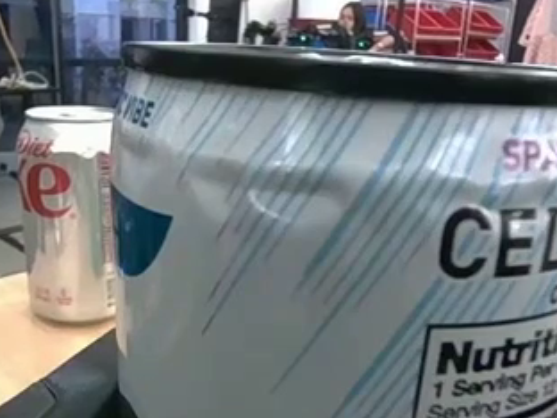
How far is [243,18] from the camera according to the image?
400.2cm

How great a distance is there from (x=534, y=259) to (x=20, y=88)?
4190mm

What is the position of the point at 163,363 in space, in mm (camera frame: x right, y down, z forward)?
(-11, 14, 53)

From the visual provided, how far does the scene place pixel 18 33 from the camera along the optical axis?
13.791 feet

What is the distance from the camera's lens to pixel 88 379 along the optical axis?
0.073 meters

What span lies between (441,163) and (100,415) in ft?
0.154

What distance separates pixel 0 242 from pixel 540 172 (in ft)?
11.220

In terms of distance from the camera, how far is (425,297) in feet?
0.158

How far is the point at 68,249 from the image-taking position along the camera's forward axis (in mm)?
320

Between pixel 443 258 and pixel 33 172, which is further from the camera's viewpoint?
pixel 33 172

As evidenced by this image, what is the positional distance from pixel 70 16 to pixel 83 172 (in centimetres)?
468.2

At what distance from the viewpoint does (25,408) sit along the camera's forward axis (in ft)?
0.214

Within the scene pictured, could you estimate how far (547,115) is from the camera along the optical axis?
0.050m

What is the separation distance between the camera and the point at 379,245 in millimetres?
46

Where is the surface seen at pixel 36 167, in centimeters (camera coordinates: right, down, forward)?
(-13.1, -2.2, 31.2)

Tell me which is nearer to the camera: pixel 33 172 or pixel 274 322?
pixel 274 322

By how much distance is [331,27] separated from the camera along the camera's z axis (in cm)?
374.8

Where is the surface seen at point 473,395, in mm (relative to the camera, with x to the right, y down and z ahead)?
(18, 17, 53)

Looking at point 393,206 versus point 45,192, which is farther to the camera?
point 45,192

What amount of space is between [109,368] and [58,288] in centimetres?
27.1

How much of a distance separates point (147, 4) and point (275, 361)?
5178mm
